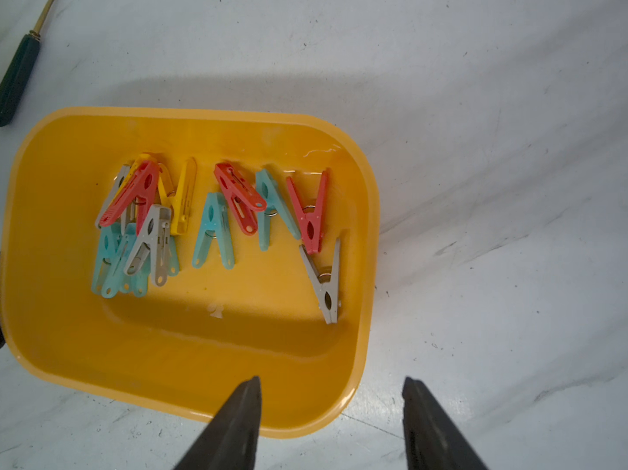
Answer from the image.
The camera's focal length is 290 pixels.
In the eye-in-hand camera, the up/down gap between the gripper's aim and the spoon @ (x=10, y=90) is 76 mm up.
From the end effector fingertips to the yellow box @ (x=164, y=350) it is 179 mm.
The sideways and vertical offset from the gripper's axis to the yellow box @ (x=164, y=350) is 127 mm to the left and 84 mm down.
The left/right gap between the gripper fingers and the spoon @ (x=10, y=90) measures 300 mm to the left.
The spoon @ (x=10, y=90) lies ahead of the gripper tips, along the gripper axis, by 229 mm.
